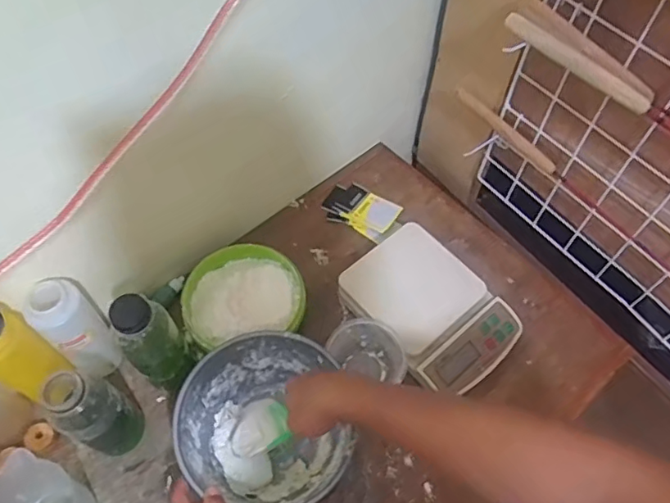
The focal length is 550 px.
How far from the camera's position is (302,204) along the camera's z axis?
87.4cm

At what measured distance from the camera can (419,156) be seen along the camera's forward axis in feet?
3.35

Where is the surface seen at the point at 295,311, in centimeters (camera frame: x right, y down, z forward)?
(-5.1, 7.8, 71.6)

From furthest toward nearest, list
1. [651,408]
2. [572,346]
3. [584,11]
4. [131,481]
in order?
1. [651,408]
2. [572,346]
3. [131,481]
4. [584,11]

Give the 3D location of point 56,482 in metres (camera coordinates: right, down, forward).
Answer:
(-0.327, 0.271, 0.648)

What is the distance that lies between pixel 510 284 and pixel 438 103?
31.6 centimetres

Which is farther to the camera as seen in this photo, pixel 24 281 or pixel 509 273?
pixel 509 273

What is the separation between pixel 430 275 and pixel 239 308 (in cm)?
25.7

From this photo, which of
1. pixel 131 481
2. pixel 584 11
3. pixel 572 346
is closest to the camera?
pixel 584 11

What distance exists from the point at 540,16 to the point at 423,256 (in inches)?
12.65

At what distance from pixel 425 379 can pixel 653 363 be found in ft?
1.22

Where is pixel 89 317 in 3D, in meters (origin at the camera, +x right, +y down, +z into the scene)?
(-0.280, 0.075, 0.631)

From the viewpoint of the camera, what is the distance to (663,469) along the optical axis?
0.998 ft

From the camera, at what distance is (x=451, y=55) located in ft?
2.65

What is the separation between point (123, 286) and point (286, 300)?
22.1cm

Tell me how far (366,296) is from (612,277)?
35.0cm

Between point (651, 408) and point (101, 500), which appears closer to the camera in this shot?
point (101, 500)

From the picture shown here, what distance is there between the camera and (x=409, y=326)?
71.6 cm

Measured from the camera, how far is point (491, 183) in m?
0.88

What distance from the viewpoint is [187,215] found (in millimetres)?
789

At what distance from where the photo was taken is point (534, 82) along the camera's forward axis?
2.298ft

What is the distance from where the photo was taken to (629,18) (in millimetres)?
562

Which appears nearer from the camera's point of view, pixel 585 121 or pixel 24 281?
pixel 24 281
